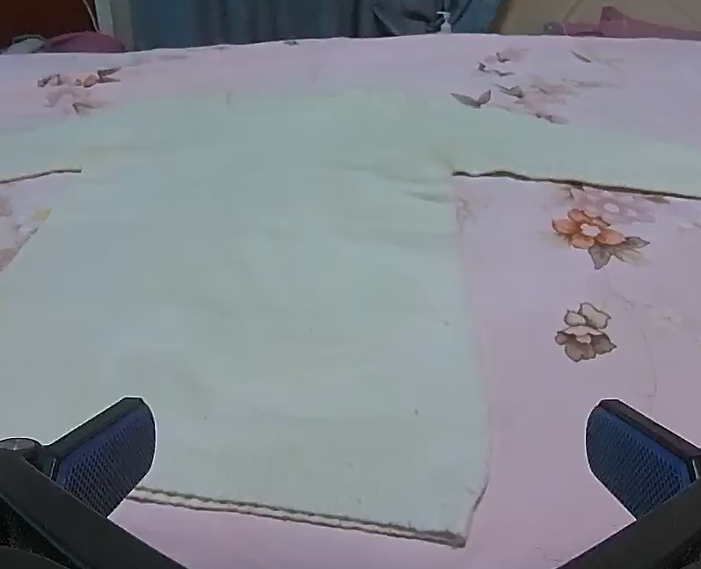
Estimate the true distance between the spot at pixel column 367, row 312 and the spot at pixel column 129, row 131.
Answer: 408 millimeters
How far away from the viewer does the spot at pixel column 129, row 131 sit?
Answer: 675 millimeters
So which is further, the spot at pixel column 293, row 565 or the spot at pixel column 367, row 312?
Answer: The spot at pixel column 367, row 312
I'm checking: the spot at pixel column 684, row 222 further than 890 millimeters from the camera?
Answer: No
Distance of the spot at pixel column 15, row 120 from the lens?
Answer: 732 millimeters
